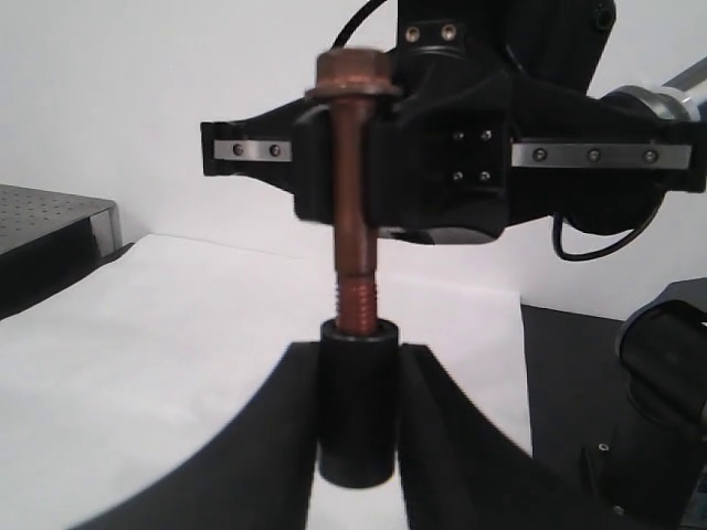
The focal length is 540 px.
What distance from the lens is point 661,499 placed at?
0.400 meters

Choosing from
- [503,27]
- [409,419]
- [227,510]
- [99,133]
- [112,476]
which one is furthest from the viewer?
[99,133]

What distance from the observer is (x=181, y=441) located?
1.564ft

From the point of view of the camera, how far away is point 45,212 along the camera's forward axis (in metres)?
0.749

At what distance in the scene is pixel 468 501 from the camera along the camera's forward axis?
64 mm

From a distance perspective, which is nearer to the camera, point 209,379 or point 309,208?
point 309,208

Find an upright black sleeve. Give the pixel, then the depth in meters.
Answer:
(356, 414), 0.105 meters

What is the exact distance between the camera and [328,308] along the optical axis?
677mm

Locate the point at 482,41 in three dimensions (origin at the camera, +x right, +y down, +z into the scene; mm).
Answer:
(43, -68, 187)

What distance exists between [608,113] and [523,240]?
572 millimetres

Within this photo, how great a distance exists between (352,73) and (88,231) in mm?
746

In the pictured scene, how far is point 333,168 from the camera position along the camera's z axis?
11.0 cm

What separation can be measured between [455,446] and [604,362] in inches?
24.80

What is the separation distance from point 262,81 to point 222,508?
655 mm

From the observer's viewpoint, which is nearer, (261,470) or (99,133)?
(261,470)

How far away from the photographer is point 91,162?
784 mm

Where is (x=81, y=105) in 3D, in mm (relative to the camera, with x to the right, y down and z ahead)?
(-372, -186, 751)

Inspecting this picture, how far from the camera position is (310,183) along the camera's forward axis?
0.110 metres
